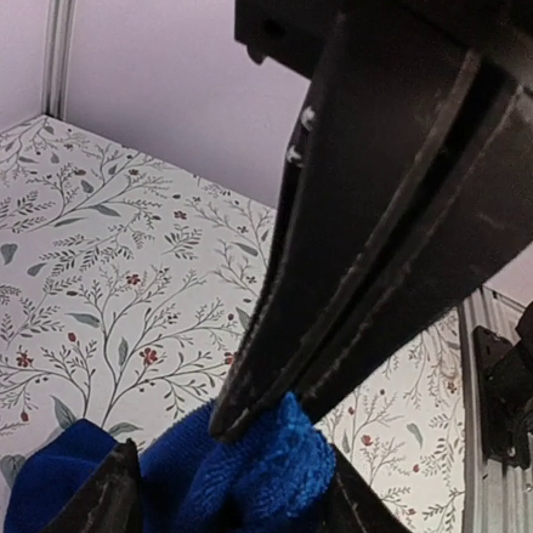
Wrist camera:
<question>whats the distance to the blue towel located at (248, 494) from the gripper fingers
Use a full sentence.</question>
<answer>The distance from the fingertips to the blue towel located at (248, 494) is 25 mm.</answer>
